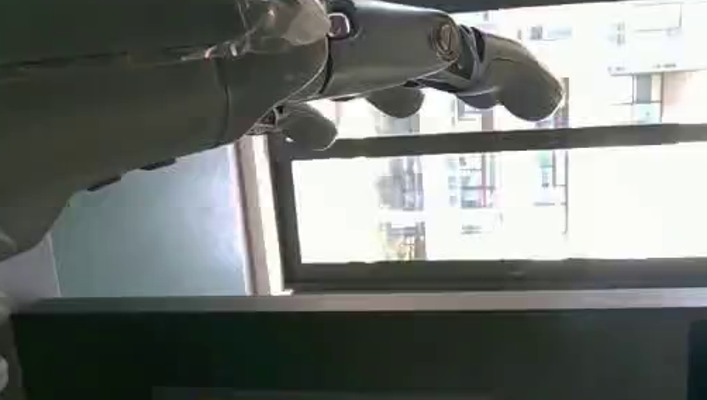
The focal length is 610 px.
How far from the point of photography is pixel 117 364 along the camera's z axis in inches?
14.25

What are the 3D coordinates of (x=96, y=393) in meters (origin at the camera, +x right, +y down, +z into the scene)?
(-0.152, 0.116, 0.367)

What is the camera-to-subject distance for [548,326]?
0.282m

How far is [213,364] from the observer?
0.342 metres

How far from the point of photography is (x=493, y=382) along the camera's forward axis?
0.291 metres

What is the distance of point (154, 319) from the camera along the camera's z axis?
1.160 ft

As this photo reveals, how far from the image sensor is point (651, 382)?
0.875ft

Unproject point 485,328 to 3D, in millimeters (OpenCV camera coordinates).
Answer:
(65, 64, 292)

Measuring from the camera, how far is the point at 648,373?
0.876ft

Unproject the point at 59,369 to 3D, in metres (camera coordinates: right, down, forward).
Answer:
(-0.175, 0.103, 0.374)

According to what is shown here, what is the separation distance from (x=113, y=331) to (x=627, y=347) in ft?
0.931

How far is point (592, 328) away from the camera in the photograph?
27.5 centimetres

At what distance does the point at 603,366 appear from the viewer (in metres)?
0.274
